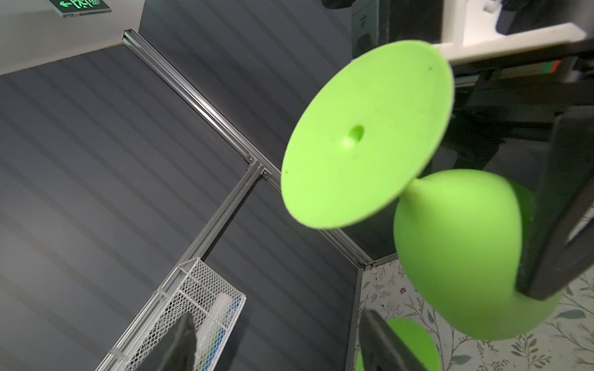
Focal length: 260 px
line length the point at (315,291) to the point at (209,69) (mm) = 636
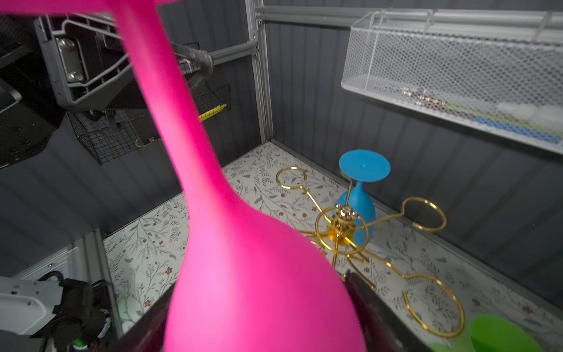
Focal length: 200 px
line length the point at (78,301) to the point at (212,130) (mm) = 577
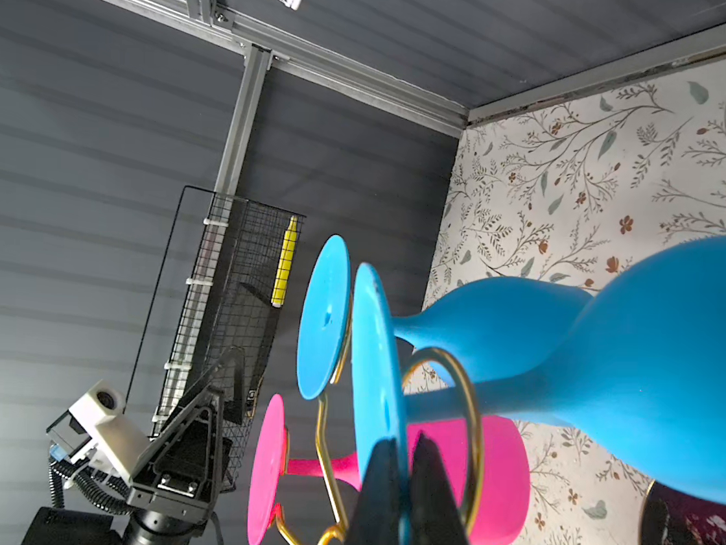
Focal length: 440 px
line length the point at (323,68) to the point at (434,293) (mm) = 404
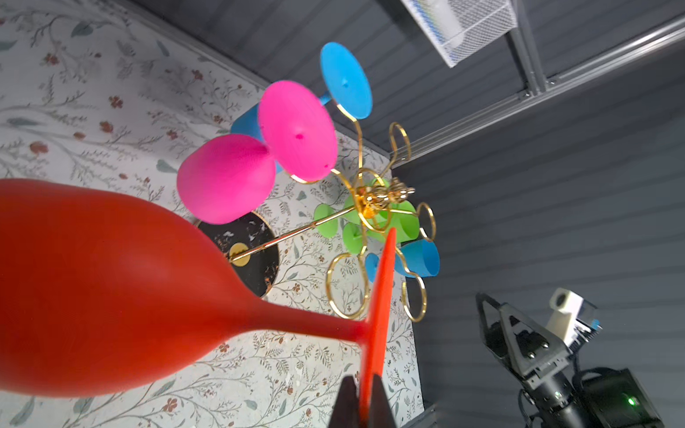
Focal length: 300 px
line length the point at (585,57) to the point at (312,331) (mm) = 909
